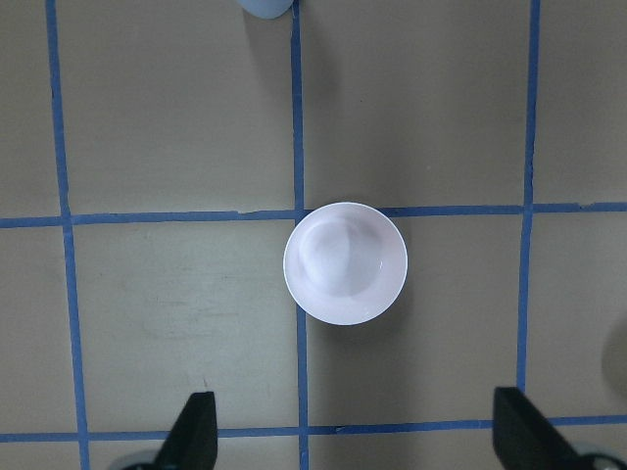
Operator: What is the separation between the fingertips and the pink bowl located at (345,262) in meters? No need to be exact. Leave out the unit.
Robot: 0.32
